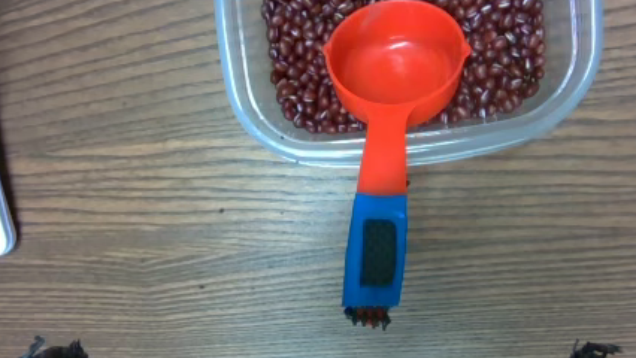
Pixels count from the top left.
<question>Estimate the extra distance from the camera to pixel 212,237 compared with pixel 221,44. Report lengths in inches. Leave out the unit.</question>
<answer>3</answer>
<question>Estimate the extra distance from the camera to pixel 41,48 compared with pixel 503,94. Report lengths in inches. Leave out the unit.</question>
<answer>3</answer>
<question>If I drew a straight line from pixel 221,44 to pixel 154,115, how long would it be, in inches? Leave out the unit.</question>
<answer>4</answer>
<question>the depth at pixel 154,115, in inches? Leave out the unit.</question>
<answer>12</answer>
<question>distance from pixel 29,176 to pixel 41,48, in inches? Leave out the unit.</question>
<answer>3</answer>
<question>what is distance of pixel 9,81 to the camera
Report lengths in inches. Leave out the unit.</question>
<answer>13</answer>
